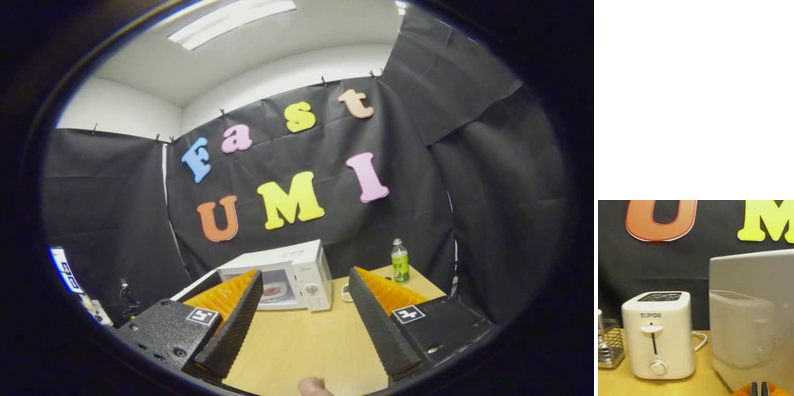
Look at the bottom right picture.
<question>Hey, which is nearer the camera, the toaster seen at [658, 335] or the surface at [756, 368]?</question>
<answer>surface at [756, 368]</answer>
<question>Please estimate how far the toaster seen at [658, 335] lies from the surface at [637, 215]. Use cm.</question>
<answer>60.3</answer>
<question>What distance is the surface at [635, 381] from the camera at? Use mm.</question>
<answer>344</answer>
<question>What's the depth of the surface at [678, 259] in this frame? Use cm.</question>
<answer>74.6</answer>
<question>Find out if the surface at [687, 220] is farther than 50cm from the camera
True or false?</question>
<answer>True</answer>
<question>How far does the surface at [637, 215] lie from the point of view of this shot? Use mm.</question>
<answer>731</answer>
